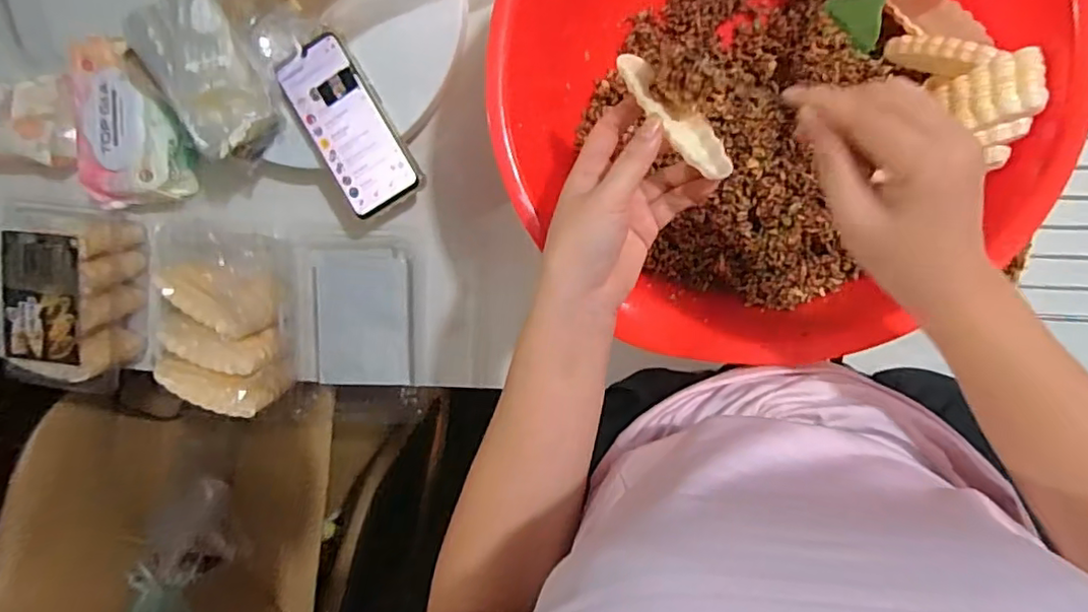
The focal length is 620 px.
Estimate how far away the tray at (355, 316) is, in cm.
64.2
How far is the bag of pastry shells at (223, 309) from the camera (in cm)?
62.6
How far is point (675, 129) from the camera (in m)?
0.380
